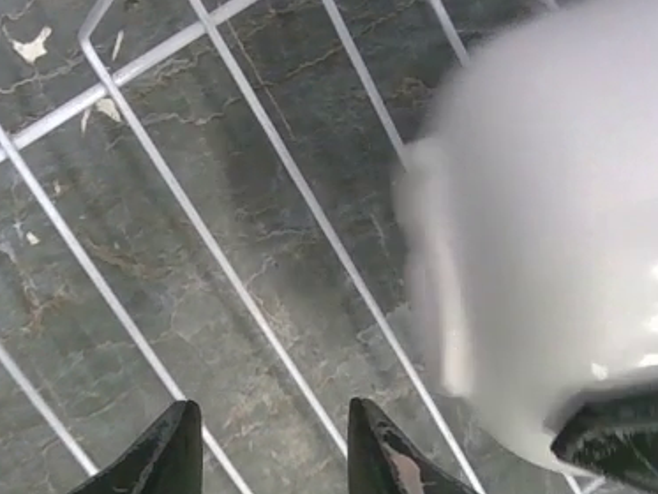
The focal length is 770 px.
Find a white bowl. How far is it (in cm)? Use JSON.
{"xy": [590, 193], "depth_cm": 12.6}
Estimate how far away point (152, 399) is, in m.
0.23
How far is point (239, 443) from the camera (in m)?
0.24
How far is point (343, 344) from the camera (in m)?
0.25
